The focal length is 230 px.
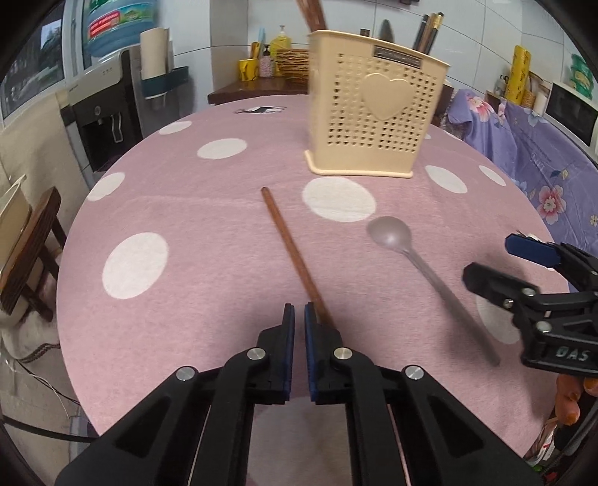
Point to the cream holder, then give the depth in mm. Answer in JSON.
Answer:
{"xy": [374, 123], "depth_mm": 198}

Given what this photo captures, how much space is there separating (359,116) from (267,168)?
0.12 meters

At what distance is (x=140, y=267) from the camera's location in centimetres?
15.3

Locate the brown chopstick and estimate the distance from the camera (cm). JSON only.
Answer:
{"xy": [288, 239], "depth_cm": 17.7}

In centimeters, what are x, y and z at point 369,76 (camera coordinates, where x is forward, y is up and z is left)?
(15.6, 15.8, -6.3)

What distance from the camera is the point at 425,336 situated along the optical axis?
128mm

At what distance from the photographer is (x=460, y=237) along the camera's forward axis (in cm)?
19.0

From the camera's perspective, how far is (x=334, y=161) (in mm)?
233

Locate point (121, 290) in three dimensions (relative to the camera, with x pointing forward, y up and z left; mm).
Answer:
(137, -31, 139)

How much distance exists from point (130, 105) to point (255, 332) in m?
0.74

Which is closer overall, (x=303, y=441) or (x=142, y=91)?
(x=303, y=441)

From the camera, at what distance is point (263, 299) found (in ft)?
0.47

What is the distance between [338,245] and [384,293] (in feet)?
0.17

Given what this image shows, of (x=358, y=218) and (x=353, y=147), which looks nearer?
(x=358, y=218)

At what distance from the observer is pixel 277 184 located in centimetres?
22.6

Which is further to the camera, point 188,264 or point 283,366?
point 188,264

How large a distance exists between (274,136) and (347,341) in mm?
299

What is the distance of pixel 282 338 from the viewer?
0.277ft

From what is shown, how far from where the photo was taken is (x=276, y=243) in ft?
0.57
